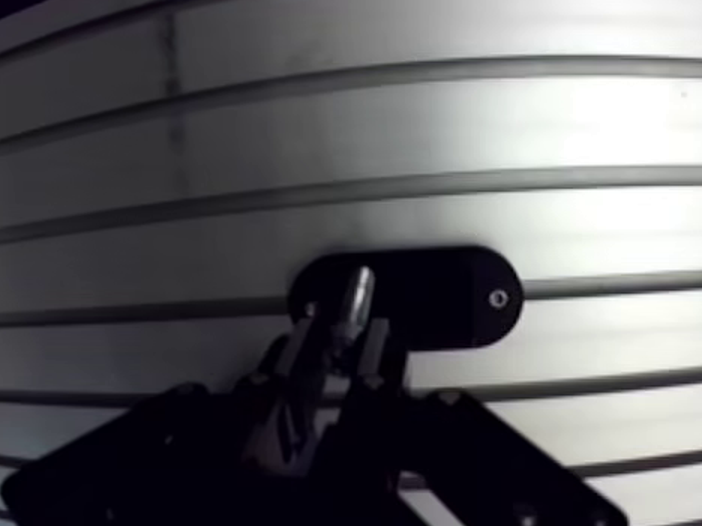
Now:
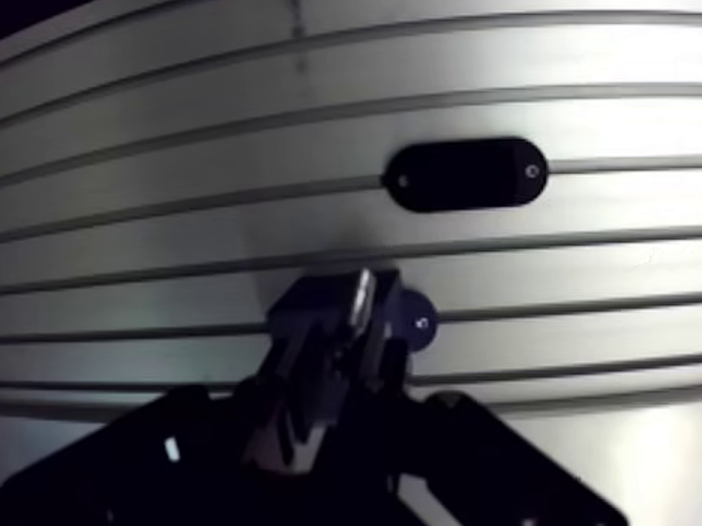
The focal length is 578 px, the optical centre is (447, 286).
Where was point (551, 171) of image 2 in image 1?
[527, 296]
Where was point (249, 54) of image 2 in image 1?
[118, 118]
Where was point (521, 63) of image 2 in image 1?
[487, 135]
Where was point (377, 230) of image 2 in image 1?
hidden
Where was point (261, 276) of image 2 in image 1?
hidden
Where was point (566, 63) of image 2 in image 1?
[553, 136]
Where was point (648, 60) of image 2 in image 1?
[672, 133]
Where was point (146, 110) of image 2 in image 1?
[2, 188]
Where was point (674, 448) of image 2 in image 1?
out of view
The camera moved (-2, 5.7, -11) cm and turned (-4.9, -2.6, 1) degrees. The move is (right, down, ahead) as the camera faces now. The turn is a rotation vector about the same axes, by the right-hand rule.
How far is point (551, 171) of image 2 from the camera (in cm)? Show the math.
Same point in image 1: (527, 296)
Lens distortion: small
Without the rotation = (527, 296) rotated by (4.9, 2.6, -1) degrees = (554, 245)
Shift in y = 245 - 171 = 74 px
Pixels from centre = 245 - 286 = -41 px
Depth = (focal length × move down - pixels from centre × move ahead) / shift = (578 × 5.7 - (-41) × (-11)) / 74 = (3294.6 - 451) / 74 = 2843.6 / 74 = 38.4 cm
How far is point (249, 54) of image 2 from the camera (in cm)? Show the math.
Same point in image 1: (118, 118)
Lens distortion: too large to triangulate
Estimated depth ≈ 35.7 cm
